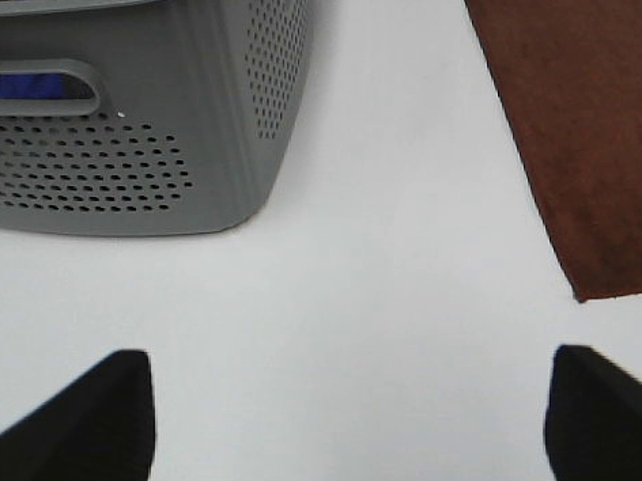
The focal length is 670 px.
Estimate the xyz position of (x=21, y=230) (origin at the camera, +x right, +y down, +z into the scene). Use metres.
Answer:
(-0.210, -0.008, 0.484)

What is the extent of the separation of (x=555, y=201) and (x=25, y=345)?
1.169 ft

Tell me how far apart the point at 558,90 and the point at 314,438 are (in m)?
0.34

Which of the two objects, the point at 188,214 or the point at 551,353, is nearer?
the point at 551,353

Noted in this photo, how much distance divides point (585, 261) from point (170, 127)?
0.882 feet

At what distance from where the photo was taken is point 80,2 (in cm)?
31.2

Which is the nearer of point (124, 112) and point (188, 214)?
point (124, 112)

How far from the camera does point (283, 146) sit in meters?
0.50

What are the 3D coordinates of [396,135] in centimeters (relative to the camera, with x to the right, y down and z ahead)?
(5.8, -8.1, 51.2)

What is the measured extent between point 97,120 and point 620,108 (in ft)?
1.24

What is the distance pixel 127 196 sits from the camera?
0.43 m

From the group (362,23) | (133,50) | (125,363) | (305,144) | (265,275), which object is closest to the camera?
(125,363)

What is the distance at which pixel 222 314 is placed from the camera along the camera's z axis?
427 mm

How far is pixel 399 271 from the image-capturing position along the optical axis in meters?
0.43

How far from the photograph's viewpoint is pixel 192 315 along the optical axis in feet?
1.41

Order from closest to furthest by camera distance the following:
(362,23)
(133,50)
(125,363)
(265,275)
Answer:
(125,363), (133,50), (265,275), (362,23)

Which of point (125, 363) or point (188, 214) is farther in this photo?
point (188, 214)

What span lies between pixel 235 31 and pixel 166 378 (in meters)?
0.20

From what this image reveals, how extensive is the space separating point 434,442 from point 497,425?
36 mm

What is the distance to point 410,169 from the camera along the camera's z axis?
19.25 inches

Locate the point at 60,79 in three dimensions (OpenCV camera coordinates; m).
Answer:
(-0.147, -0.091, 0.386)

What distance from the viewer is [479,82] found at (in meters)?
0.54

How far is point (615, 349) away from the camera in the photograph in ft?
1.27
